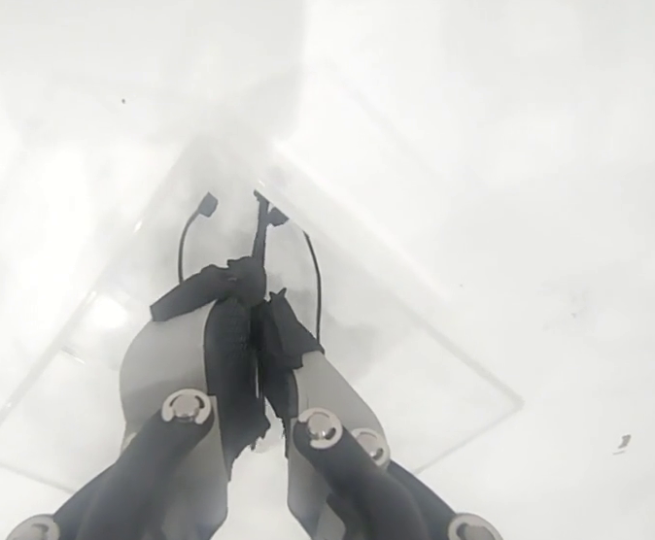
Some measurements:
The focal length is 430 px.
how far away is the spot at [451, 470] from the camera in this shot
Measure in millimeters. It's about 185 mm away.
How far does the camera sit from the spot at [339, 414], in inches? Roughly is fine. That's 4 in.
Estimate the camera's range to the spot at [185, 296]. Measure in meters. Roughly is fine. It's about 0.12 m away.
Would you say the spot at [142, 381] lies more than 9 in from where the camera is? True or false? false
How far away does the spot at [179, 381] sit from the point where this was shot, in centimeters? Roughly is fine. Roughly 9 cm from the viewpoint.
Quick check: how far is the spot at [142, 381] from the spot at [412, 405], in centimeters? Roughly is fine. I get 10 cm.
